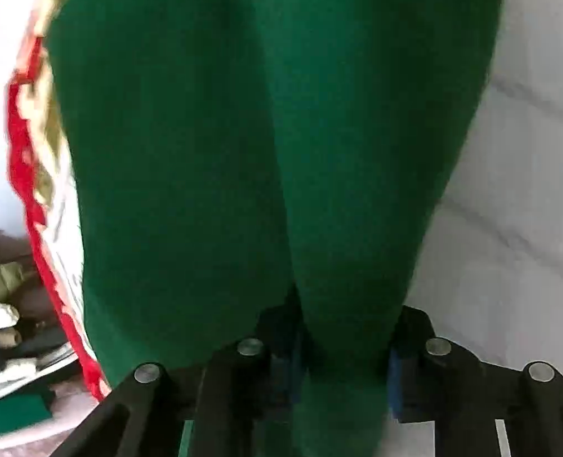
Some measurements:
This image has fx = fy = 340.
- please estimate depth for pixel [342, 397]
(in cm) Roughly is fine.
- Depth: 10 centimeters.
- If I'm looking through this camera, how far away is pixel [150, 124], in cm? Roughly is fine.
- 14 centimeters, roughly.
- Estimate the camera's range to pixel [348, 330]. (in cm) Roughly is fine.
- Roughly 9 centimeters from the viewpoint.
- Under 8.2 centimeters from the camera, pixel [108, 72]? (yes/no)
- no
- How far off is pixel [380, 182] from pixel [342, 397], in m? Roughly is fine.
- approx 0.07 meters
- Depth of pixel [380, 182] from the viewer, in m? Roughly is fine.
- 0.08 meters or so.
